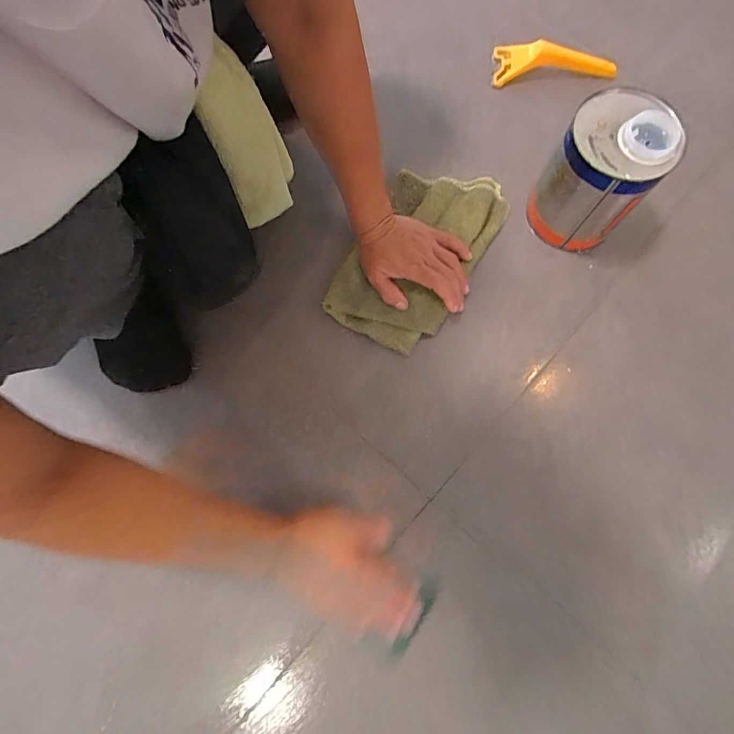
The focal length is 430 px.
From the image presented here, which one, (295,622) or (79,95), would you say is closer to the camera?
(79,95)

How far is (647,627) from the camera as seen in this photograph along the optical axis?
404mm

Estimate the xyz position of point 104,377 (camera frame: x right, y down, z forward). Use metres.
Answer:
(-0.282, 0.011, 0.460)

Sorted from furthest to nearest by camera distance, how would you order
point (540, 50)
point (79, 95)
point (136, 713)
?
1. point (540, 50)
2. point (136, 713)
3. point (79, 95)

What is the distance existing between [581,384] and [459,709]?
1.089 ft

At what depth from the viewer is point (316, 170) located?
48.8cm

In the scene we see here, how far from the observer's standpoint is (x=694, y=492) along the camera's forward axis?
41.8 cm

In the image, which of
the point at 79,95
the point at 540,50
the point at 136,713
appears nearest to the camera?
the point at 79,95

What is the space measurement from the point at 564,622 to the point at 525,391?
0.22 meters

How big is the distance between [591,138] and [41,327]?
0.44 metres

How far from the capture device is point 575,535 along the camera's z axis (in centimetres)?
42.5

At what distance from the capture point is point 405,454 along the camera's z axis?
1.446ft

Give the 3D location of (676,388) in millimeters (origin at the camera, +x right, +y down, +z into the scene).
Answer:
(317, 22, 439)

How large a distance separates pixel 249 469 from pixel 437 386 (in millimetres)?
216

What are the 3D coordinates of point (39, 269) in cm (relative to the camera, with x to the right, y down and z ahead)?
(-15.0, -4.5, 19.6)

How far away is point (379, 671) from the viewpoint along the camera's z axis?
395 millimetres

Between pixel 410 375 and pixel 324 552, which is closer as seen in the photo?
pixel 324 552

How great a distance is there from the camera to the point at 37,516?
10.45 inches

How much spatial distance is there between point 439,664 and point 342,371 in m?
0.30

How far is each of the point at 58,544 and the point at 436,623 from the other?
31.7cm

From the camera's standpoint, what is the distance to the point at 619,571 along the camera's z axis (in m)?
0.41

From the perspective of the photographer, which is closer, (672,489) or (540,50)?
(672,489)

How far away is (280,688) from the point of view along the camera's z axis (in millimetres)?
394
